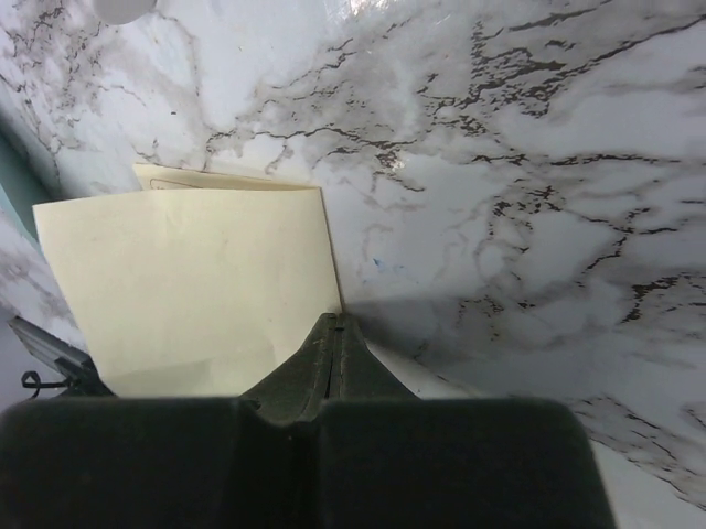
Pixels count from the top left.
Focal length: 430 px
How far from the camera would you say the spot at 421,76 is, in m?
0.091 m.
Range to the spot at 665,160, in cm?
7.4 cm.
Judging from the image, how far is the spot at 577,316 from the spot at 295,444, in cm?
7.8 cm.
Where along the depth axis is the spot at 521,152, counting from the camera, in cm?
8.7 cm.
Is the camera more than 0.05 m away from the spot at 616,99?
Yes.
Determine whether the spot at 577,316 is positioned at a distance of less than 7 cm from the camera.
No.
